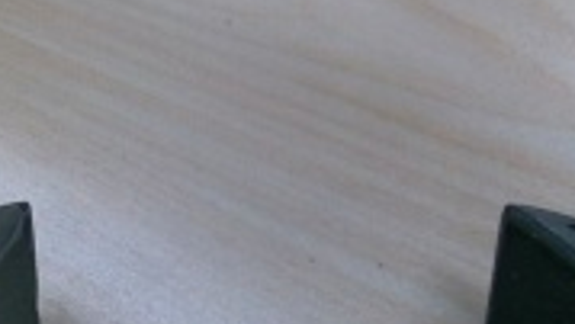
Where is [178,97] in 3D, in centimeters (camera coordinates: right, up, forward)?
(-2.0, 1.2, 12.9)

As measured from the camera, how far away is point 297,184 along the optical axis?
0.395 feet

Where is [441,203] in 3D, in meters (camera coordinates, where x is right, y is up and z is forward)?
(0.025, -0.007, 0.121)

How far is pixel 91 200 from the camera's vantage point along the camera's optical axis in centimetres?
11.5

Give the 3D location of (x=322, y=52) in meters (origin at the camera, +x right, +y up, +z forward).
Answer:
(0.006, 0.021, 0.138)

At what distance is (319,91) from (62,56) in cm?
4.9

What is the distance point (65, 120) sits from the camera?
12.3 centimetres

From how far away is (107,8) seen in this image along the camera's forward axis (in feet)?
0.46

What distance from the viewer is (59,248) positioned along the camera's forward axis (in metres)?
0.11

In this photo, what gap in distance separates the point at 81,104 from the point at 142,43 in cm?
1.8

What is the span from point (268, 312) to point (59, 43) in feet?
0.22

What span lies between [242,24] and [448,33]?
40 mm

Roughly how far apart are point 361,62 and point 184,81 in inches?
1.33

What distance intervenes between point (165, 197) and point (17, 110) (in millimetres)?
33

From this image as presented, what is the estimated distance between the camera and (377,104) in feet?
0.43

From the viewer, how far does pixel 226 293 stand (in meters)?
0.11

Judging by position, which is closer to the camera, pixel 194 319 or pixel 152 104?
pixel 194 319

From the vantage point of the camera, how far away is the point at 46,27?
135mm

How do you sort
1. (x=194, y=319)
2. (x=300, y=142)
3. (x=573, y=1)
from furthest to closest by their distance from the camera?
(x=573, y=1) → (x=300, y=142) → (x=194, y=319)

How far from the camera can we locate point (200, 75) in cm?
13.2

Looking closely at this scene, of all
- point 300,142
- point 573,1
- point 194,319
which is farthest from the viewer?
point 573,1

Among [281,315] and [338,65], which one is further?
[338,65]
